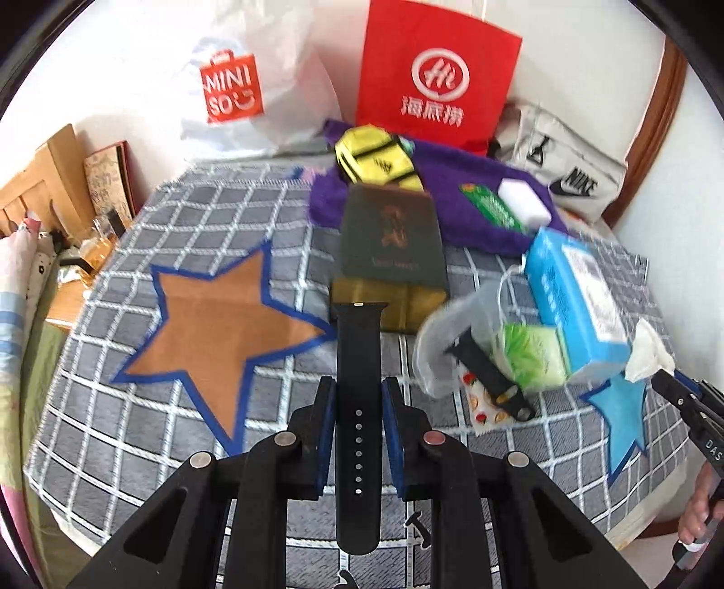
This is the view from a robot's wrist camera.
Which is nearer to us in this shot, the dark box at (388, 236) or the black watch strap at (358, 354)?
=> That's the black watch strap.
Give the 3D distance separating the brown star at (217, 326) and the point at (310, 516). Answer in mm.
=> The distance is about 157mm.
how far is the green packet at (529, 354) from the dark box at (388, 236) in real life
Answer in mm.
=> The distance is about 150mm.
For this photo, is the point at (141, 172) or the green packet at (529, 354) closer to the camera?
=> Going with the green packet at (529, 354).
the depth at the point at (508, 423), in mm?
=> Approximately 188mm.
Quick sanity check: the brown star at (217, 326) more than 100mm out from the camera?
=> Yes
